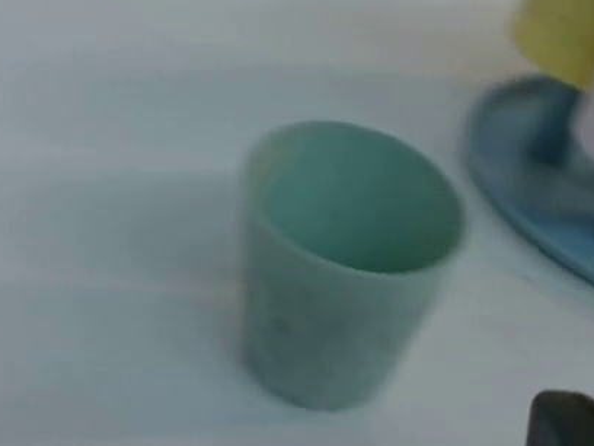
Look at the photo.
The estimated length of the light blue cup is 10.8 centimetres.
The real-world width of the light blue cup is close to 6.9 centimetres.
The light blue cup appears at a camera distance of 34.2 centimetres.
